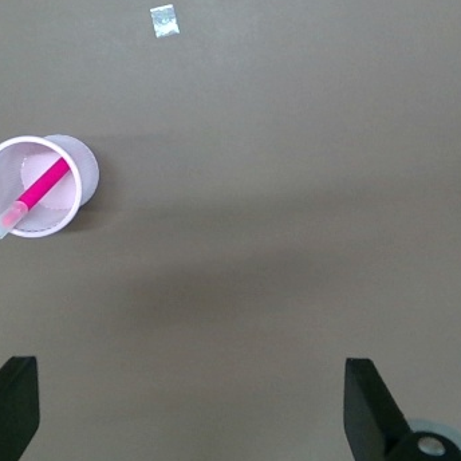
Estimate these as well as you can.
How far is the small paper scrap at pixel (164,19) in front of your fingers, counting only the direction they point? Approx. 15.0 inches
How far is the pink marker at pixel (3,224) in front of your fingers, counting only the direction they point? Approx. 11.1 inches
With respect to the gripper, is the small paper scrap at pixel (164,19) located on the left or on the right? Left
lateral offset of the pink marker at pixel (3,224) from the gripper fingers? 7.2 inches left
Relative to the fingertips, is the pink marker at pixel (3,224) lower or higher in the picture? Higher
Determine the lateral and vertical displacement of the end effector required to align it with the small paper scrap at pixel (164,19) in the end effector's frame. 2.1 inches left; 7.3 inches up
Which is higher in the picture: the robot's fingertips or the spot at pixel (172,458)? The robot's fingertips
